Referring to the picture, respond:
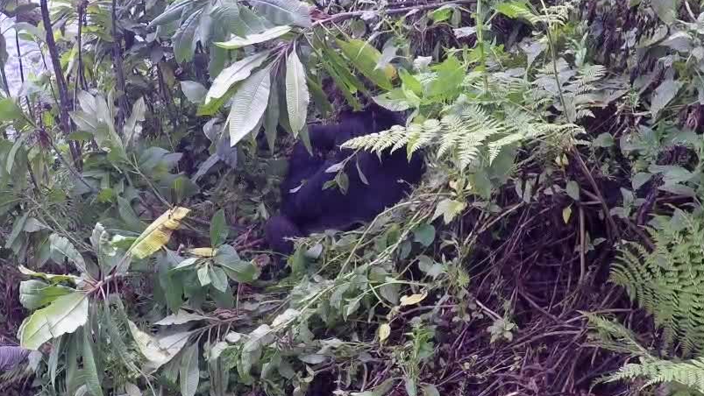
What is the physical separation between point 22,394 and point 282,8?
1121 mm

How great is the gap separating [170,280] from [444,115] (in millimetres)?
653

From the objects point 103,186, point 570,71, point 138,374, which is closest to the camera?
point 570,71

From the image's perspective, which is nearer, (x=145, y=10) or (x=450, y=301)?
(x=450, y=301)

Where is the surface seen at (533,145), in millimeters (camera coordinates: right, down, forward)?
(333, -96, 1194)

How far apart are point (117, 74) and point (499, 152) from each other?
4.03 feet

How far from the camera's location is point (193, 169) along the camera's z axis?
190 cm

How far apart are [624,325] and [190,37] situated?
1018 millimetres

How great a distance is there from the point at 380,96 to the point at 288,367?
0.56 metres

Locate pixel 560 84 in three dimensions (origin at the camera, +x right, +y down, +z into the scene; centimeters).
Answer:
(34, -19, 107)

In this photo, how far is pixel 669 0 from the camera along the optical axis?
3.51 feet

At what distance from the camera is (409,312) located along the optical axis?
1324 millimetres

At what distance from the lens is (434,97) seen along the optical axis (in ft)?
3.41

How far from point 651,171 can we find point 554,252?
319 millimetres

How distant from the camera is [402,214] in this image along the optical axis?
1.47 m

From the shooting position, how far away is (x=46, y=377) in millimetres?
1505

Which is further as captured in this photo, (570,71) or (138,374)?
(138,374)

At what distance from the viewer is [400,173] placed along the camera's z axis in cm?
161

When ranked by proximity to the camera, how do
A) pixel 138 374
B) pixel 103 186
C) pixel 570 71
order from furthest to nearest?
pixel 103 186
pixel 138 374
pixel 570 71

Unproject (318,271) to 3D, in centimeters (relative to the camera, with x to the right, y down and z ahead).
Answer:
(-7, 17, 150)

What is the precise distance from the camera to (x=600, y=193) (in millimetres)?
1145

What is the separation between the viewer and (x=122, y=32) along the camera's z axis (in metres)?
1.76

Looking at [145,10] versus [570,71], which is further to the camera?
[145,10]
